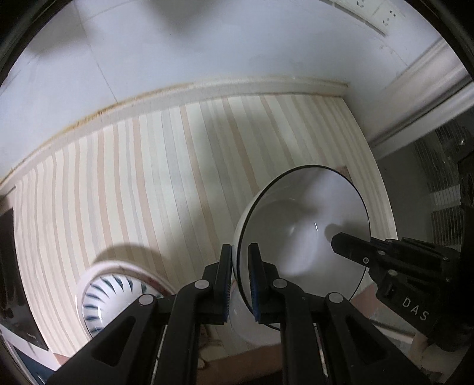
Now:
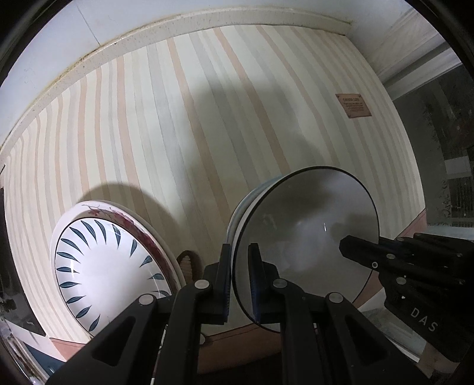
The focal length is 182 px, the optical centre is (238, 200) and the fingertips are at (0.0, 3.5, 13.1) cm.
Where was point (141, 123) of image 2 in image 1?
[159, 197]
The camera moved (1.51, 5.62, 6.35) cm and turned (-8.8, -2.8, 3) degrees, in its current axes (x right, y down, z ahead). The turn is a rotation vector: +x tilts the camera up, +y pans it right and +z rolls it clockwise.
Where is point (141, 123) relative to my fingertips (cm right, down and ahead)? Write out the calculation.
Same point in image 1: (159, 197)
Lens distortion: too large to triangulate
Estimated depth: about 19.2 cm
Right of the camera: about -12.4 cm
Down from the camera: about -9.8 cm
From the fingertips = (right, down, depth) - fingertips = (-12.4, -9.8, 19.2) - (0.0, 3.5, 13.1) = (-12.4, -13.3, 6.1) cm
Is that point where the fingertips would close? no
